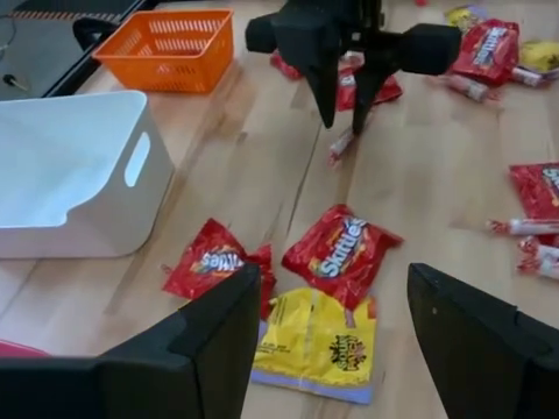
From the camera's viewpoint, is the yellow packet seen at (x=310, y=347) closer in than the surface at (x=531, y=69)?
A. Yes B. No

A

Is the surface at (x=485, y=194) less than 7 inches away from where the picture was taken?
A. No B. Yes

A

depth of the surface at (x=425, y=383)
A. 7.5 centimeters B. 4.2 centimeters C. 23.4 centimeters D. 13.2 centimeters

C

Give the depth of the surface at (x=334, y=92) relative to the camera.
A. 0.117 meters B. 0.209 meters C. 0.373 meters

C

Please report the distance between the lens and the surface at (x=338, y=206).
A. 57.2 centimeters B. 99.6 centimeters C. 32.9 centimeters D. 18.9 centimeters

C

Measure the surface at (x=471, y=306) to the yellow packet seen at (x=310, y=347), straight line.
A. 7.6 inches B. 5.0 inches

A

